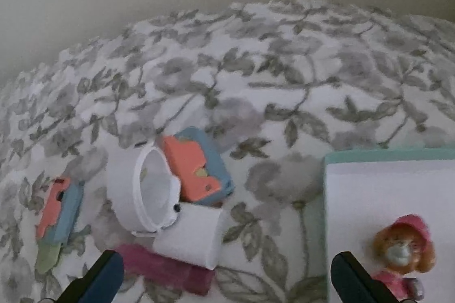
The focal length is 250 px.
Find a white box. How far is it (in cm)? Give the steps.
Position in the image: (190, 238)
Edges: (182, 261), (199, 205)
Apparent size = √((199 − 182)² + (261 − 205)²) = 59 px
True size ≈ 4.1 cm
Depth = focal length × true size / apparent size = 250 × 4.1 / 59 = 17.4 cm
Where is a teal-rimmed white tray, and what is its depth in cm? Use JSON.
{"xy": [424, 154], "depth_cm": 15.7}
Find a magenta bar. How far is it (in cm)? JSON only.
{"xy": [165, 268], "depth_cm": 17.5}
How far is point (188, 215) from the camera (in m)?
0.17
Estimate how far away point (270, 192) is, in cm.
19.8
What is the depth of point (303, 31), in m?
0.29
